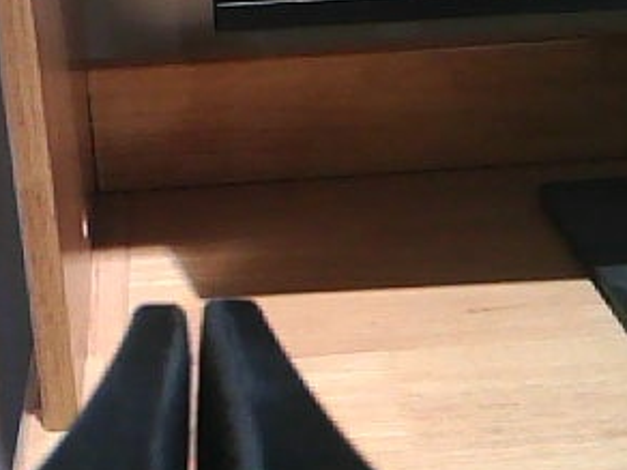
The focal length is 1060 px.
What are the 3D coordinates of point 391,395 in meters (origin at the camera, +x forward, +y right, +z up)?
(0.475, 0.032, -0.069)

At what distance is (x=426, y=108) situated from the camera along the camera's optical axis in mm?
645

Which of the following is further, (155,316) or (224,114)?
(224,114)

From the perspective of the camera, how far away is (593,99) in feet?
2.162

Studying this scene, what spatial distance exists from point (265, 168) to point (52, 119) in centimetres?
24.7

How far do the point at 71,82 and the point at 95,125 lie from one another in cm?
10.8

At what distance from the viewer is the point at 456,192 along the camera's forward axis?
2.110 ft

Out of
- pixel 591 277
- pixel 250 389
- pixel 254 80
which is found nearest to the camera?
pixel 250 389

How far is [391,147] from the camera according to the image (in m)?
0.656

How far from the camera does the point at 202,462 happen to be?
10.2 centimetres

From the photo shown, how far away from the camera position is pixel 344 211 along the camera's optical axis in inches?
24.53

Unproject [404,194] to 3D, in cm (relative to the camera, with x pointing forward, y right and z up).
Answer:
(64.1, 5.3, 2.4)

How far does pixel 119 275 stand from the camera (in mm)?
562

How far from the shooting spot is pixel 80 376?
1.533ft

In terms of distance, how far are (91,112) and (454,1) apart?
0.260m

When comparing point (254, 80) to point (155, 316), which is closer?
point (155, 316)

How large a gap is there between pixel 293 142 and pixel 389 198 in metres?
0.067

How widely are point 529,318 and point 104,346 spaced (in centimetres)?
20.2

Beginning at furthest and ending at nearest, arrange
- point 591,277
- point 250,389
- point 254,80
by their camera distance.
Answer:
point 254,80 → point 591,277 → point 250,389

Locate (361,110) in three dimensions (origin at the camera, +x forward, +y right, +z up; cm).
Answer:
(64.0, 2.8, 7.4)

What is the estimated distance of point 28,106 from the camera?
1.250ft

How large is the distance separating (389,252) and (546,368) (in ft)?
0.390

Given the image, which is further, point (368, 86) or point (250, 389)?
point (368, 86)
